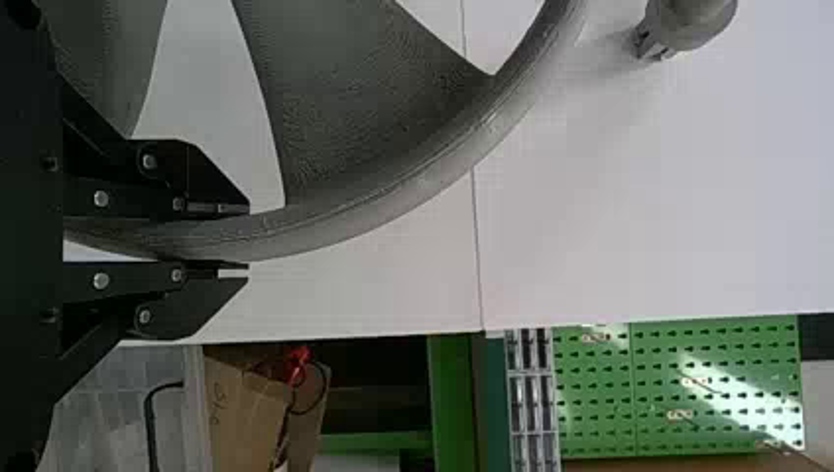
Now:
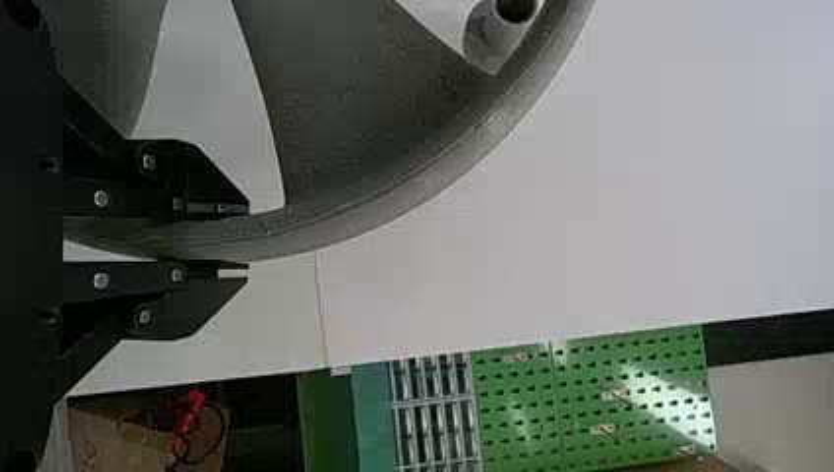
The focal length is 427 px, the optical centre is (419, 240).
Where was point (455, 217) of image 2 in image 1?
[613, 190]
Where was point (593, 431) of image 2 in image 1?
[669, 416]
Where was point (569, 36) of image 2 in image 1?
moved
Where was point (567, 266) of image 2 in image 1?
[726, 244]
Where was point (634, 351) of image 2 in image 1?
[719, 338]
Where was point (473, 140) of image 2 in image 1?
moved
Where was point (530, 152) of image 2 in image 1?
[693, 127]
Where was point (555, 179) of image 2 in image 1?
[718, 156]
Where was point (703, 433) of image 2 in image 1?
[790, 428]
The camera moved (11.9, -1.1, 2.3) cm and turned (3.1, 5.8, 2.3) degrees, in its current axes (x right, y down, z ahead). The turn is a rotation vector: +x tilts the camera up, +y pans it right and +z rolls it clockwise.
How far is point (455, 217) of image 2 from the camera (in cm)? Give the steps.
Match in image 1: (613, 190)
Lens distortion: small
Without the rotation = (613, 190) rotated by (-3.1, -5.8, -2.3) degrees = (561, 208)
Parallax in x = 561 - 455 = 106 px
Pixels from centre = 561 - 419 = 142 px
Depth = (focal length * move right - pixels from centre * move ahead) / parallax = (427 * 11.9 - 142 * 2.3) / 106 = (5081.3 - 326.6) / 106 = 4754.7 / 106 = 44.9 cm
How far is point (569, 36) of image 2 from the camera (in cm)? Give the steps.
Match in image 1: it moved, so can't triangulate
Depth ~ 12.7 cm
